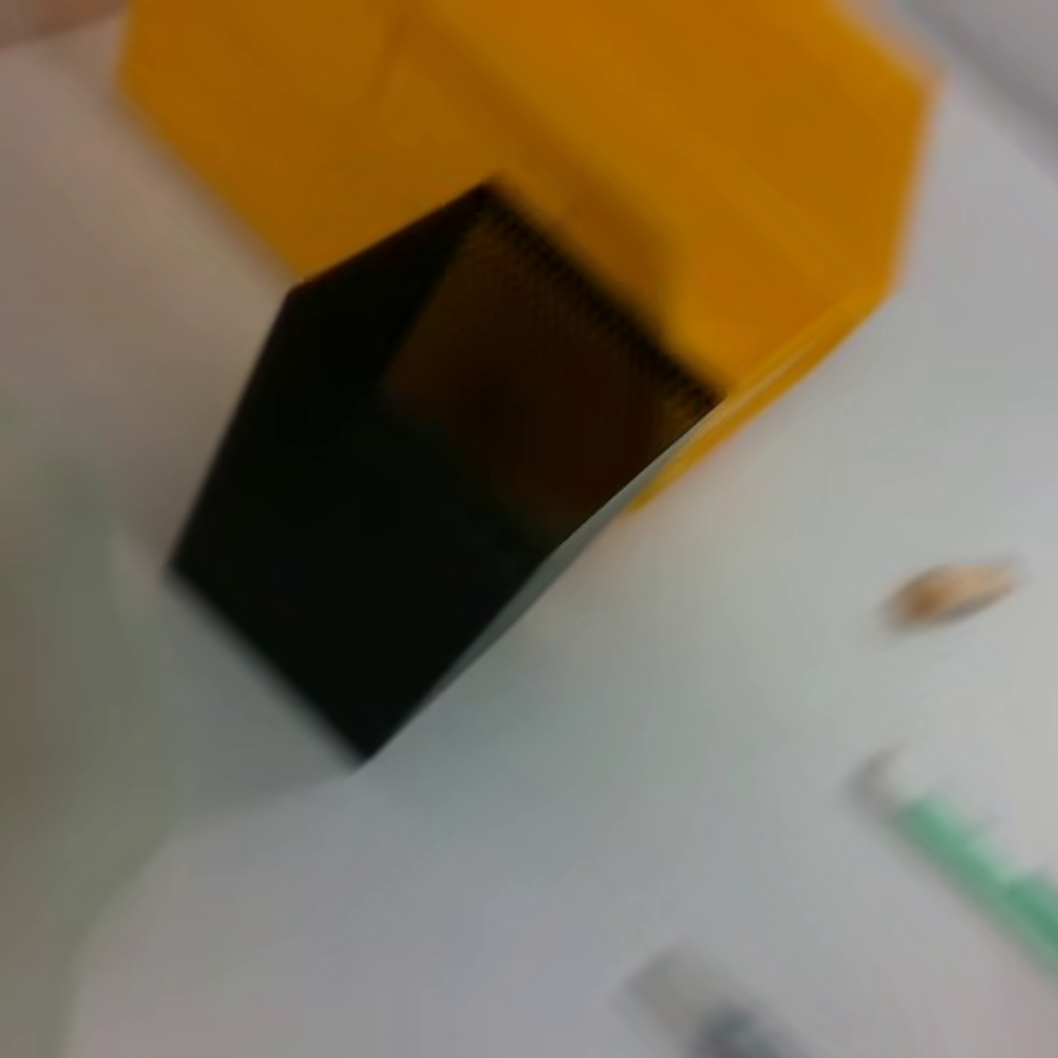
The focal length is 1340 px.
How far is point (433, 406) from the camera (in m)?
0.261
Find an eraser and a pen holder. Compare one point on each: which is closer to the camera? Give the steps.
Eraser: at (951, 591), depth ≈ 41.7 cm
Pen holder: at (404, 554), depth ≈ 28.1 cm
Compare the depths: 28.1 < 41.7
Closer to the camera: pen holder
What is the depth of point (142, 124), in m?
0.414
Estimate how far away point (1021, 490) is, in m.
0.491
